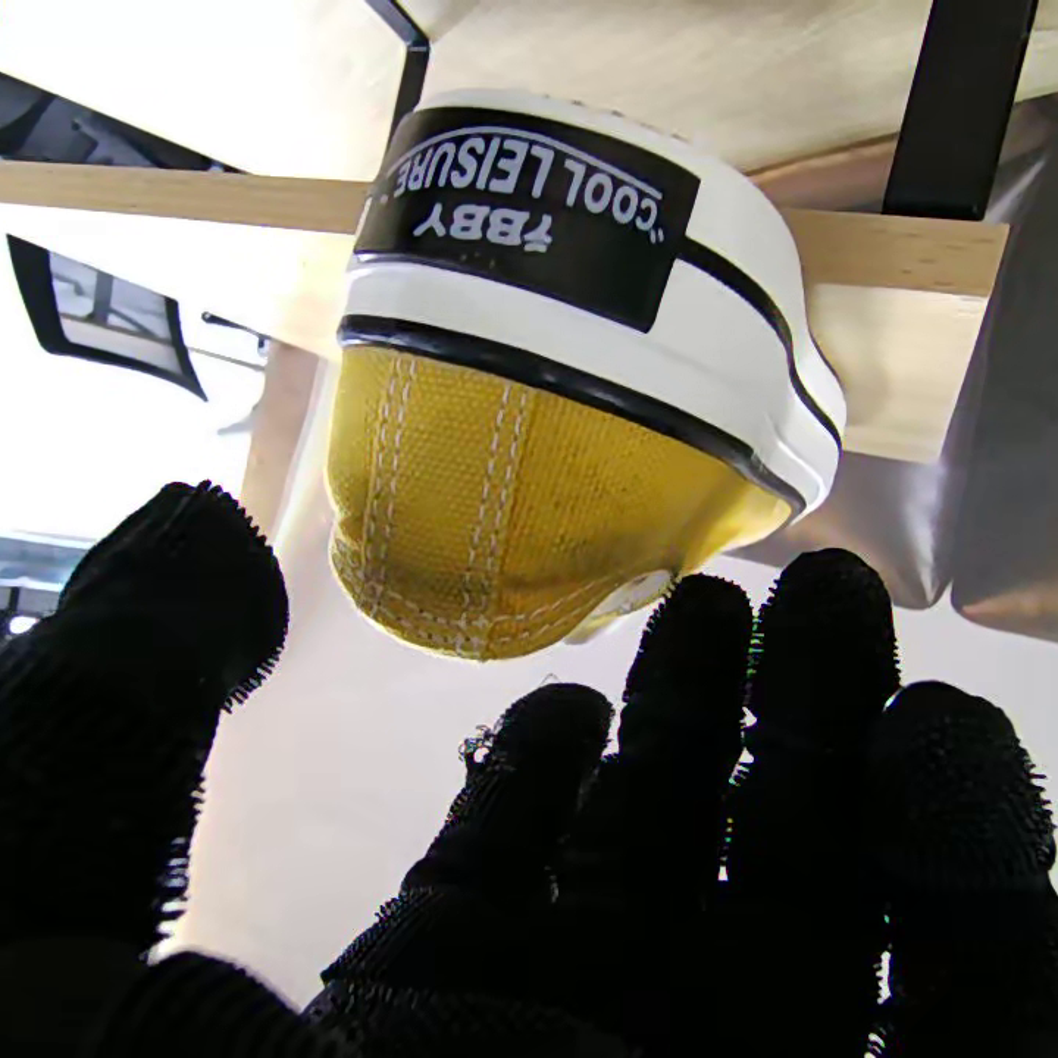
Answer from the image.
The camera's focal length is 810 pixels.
What would the small black label at pixel (513, 200) measure tip to tip? Report lengths in centimetres. No need to be exact. Reply in plain English. I'd put the small black label at pixel (513, 200) at 4 cm.
Width across the small black label at pixel (513, 200), please. Report lengths in centimetres. No need to be exact. Reply in plain English. Approximately 2 cm.
Depth of the small black label at pixel (513, 200) from the viewer? Report lengths in centimetres. No need to be exact. Reply in plain English. It's roughly 9 cm from the lens.
